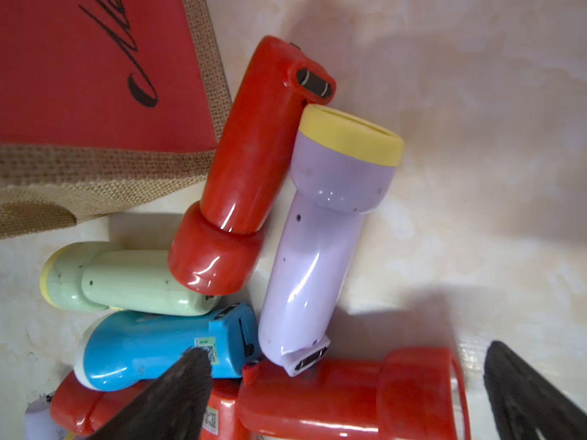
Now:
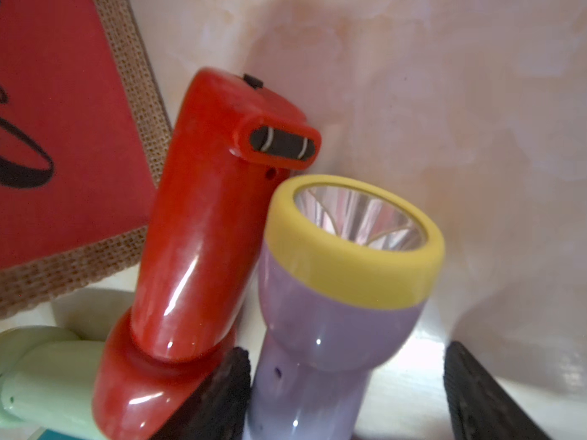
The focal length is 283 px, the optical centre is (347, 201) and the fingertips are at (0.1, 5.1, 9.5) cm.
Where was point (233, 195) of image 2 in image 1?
[282, 111]
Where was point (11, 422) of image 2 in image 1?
[86, 305]
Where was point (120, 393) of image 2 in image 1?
[196, 248]
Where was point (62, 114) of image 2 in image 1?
[163, 65]
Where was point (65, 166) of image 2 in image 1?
[164, 99]
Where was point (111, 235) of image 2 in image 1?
[186, 152]
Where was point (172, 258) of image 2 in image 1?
[240, 153]
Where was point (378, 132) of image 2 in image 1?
[372, 86]
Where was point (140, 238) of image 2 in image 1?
[202, 158]
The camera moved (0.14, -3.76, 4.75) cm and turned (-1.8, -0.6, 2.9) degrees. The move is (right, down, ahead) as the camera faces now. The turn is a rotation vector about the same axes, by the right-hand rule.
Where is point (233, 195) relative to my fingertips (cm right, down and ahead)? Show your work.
Match in image 1: (282, 111)
Lens distortion: small, but non-square pixels can throw off triangulation
Estimated depth: about 8.0 cm
Right of the camera = (x - centre x) * depth / focal length = (233 - 347) * 8.0 / 283 = -3.2 cm
Down from the camera = (y - centre y) * depth / focal length = (195 - 201) * 8.0 / 283 = -0.2 cm
Offset = (right, down, depth) - fingertips = (-3.2, -0.2, 8.0) - (0.1, 5.1, 9.5) = (-3.3, -5.3, -1.5) cm
Would closing now pinch that exact spot? no
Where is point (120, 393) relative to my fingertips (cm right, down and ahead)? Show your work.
Match in image 1: (196, 248)
Lens distortion: small
With the camera's turn undone = (196, 248) rotated by (1.8, 0.6, -2.9) degrees = (203, 246)
Disparity in y = 246 - 393 = -147 px
Pixels from centre = 246 - 201 = 45 px
Depth = (focal length * move down - pixels from centre * move ahead) / disparity = (283 * (-3.76) - 45 * 4.75) / (-147) = (-1064.08 - 213.75) / (-147) = -1277.83 / (-147) = 8.7 cm
Right of the camera: about -6.9 cm
Down from the camera: about 5.5 cm
Offset = (right, down, depth) - fingertips = (-6.9, 5.5, 8.7) - (0.1, 5.1, 9.5) = (-7.0, 0.4, -0.8) cm
Would closing now pinch that exact spot? no
